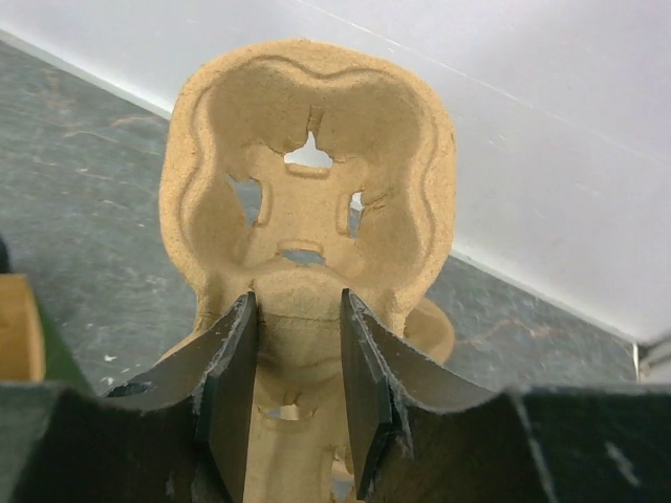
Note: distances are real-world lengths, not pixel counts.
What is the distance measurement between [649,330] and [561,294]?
0.415 feet

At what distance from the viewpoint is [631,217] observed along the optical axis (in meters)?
0.556

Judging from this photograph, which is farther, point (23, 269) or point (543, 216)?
point (543, 216)

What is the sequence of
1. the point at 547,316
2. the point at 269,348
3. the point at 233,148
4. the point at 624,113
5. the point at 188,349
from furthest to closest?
the point at 547,316
the point at 624,113
the point at 233,148
the point at 269,348
the point at 188,349

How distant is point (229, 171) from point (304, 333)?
7.1cm

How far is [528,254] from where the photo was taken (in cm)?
64.9

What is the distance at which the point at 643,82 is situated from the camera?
45.7 centimetres

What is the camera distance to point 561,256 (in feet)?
2.068

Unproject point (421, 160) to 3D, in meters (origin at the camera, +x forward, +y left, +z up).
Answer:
(0.167, -0.031, 0.033)

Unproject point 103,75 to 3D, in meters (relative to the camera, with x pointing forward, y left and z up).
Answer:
(0.697, 0.372, 0.281)

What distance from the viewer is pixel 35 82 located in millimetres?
661

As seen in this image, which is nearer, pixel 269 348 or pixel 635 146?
pixel 269 348

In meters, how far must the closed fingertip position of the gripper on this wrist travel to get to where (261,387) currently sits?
0.036

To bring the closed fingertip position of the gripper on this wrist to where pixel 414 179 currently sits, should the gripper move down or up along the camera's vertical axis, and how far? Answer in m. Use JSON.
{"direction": "up", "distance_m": 0.043}

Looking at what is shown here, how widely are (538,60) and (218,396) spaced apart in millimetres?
509

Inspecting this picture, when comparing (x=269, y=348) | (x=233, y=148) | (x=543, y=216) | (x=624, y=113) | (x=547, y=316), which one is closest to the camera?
(x=269, y=348)

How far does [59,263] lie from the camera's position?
509 millimetres

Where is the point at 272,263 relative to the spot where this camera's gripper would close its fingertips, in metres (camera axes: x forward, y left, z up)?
(0.030, 0.013, 0.012)

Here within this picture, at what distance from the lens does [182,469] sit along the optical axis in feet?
0.199

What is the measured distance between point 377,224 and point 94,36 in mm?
681

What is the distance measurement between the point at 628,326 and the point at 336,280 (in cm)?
66.0

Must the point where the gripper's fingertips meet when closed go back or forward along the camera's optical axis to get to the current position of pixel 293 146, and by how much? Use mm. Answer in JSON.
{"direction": "forward", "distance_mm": 46}

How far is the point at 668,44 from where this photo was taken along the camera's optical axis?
0.430 meters

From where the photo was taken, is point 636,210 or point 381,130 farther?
point 636,210

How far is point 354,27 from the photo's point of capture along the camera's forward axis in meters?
0.517

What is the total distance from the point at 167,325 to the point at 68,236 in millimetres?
173

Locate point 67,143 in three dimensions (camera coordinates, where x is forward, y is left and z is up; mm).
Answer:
(612, 379, 153)
